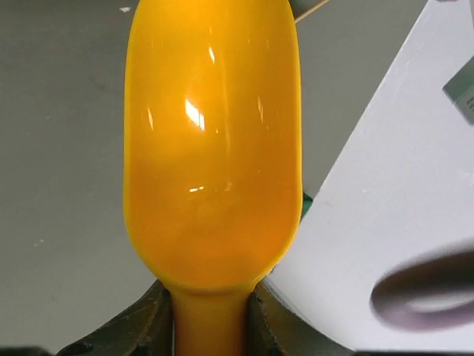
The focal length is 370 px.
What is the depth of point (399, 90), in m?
0.496
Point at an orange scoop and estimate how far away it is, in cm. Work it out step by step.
Location: (213, 193)
Edge pixels: (126, 222), (298, 222)
Size in the image = 298 - 126 = 172 px
Actual size ≈ 5.2 cm
Distance = focal length * actual size / size in the image = 370 * 5.2 / 172 = 11.2 cm
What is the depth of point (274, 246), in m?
0.111
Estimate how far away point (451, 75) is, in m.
0.446
